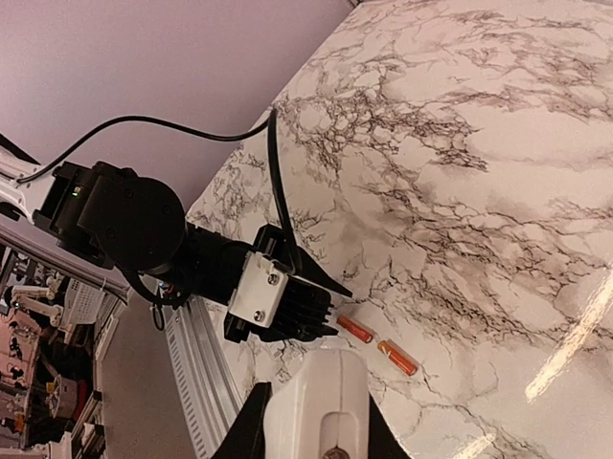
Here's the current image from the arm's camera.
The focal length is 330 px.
far object the surface at (62, 285) vs the surface at (397, 401): the surface at (62, 285)
the surface at (543, 43) depth value: 28.4 centimetres
camera-to-surface at (550, 213) distance: 22.5 centimetres
sensor-to-surface at (410, 208) distance: 33.6 centimetres
